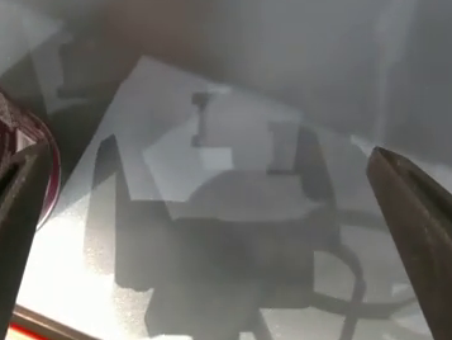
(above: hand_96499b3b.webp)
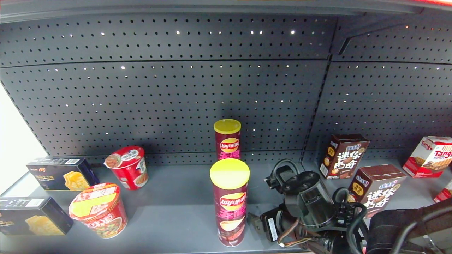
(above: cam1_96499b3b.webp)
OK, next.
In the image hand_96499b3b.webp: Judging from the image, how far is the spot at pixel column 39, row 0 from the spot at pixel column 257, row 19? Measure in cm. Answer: 10.7 centimetres
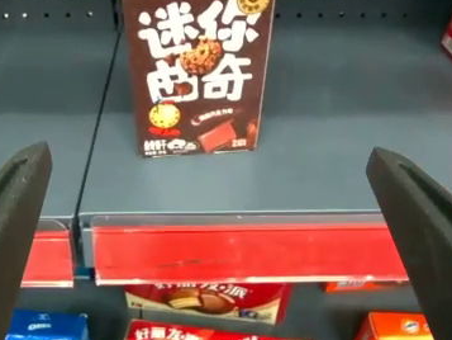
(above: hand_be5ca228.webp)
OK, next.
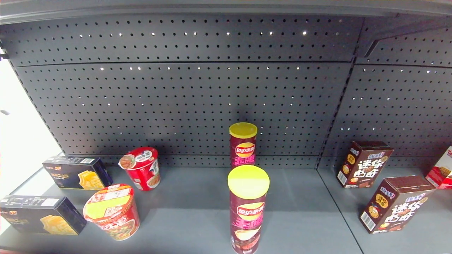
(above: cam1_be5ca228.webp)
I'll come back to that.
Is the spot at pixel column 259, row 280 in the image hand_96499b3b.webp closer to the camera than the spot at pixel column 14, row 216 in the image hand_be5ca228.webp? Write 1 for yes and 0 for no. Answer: 0
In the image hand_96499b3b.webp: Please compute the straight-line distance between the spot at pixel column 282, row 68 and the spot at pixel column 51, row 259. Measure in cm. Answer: 13.4 centimetres
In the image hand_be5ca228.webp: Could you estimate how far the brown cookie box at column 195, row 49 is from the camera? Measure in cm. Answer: 25.0 centimetres
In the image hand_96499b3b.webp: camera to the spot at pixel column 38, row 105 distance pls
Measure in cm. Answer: 18.3 centimetres
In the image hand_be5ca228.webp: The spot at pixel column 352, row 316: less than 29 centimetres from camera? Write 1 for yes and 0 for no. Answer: 0
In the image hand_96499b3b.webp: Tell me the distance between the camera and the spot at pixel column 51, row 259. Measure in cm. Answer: 16.9 centimetres
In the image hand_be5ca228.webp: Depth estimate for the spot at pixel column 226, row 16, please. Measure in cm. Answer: 23.9 centimetres
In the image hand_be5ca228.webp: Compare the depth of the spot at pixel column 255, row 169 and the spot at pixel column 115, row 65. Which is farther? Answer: the spot at pixel column 115, row 65
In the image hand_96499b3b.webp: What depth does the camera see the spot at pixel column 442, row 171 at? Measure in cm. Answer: 19.0 centimetres
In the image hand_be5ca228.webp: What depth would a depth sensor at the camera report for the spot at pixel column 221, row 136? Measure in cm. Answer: 29.8 centimetres
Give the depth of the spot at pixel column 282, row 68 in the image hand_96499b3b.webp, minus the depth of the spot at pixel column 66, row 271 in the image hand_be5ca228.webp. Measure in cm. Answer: -6.7 centimetres
